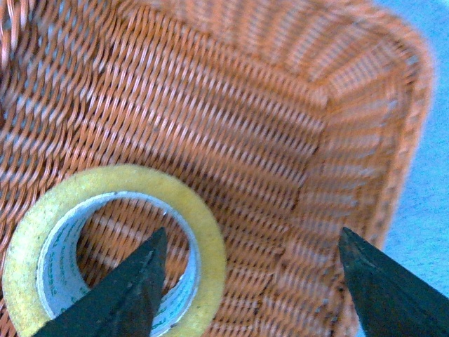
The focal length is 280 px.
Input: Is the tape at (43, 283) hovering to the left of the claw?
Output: Yes.
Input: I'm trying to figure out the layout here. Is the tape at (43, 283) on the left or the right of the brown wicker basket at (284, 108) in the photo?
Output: Left.
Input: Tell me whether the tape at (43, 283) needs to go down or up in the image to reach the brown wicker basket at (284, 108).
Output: Up.
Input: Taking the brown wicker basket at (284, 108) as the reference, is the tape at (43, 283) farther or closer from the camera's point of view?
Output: Closer.
